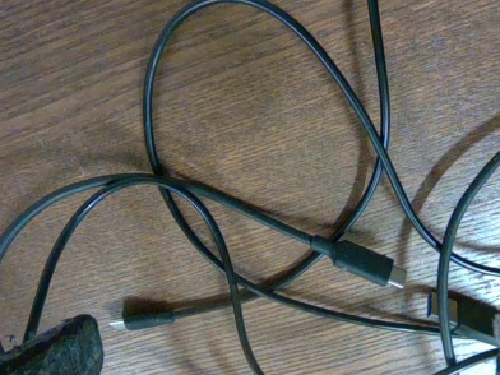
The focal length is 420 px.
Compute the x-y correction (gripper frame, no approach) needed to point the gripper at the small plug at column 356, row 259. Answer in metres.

0.022 m to the right; 0.028 m down.

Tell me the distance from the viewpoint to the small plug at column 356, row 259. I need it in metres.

0.174 m.

